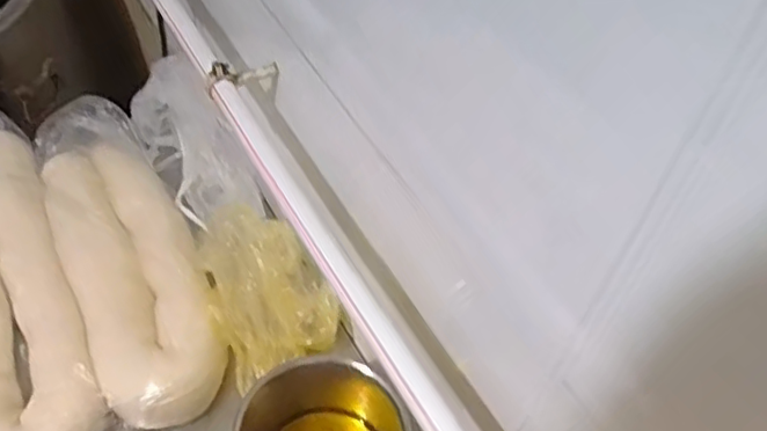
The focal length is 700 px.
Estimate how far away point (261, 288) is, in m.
0.60
